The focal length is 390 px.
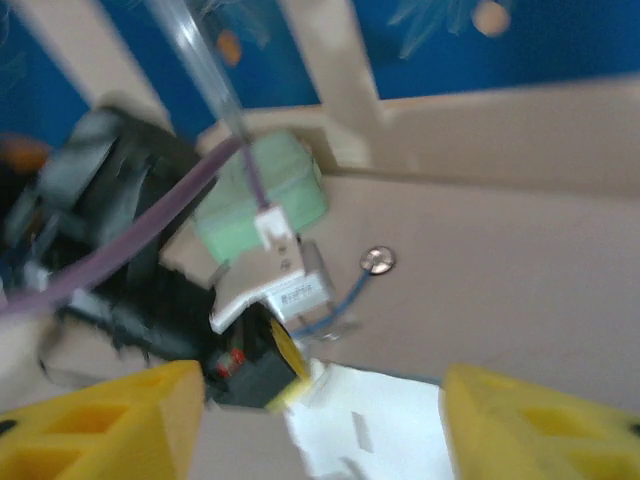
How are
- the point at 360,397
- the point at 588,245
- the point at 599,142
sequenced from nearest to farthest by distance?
the point at 360,397, the point at 588,245, the point at 599,142

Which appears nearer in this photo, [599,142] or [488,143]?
[599,142]

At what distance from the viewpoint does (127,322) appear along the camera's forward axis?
0.727ft

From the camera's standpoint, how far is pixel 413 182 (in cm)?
65.7

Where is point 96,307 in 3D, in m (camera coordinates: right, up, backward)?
(-0.122, -0.037, -0.215)

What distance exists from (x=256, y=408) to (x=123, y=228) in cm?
15.3

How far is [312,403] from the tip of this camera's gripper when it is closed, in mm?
230

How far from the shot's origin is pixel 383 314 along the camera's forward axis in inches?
18.28

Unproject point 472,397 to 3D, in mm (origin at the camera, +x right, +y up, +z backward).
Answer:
(30, -31, -77)

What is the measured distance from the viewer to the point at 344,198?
69.4 cm

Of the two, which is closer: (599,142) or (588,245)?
(588,245)

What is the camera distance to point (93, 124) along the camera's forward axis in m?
0.179

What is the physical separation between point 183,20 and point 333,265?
58.2 centimetres

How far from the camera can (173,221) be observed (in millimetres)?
204

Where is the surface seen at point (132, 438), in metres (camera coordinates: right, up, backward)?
(-0.029, -0.031, -0.062)

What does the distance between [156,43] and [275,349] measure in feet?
2.422

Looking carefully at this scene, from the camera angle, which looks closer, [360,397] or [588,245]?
[360,397]

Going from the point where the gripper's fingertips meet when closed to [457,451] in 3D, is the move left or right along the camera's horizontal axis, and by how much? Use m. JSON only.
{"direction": "right", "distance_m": 0.029}

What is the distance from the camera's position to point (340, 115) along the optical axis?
705 mm

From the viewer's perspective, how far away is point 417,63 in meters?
0.546

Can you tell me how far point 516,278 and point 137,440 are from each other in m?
0.446

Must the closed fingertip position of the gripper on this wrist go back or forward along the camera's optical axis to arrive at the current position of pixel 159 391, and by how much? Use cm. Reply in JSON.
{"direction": "back", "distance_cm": 2.0}

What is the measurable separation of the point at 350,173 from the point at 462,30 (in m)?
0.354

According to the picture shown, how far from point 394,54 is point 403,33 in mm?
34

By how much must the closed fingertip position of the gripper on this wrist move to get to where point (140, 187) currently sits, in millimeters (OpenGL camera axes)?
(-86, 59, -92)

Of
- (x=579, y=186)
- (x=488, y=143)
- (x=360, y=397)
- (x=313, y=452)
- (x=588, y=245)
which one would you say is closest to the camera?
(x=360, y=397)

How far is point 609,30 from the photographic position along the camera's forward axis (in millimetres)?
393
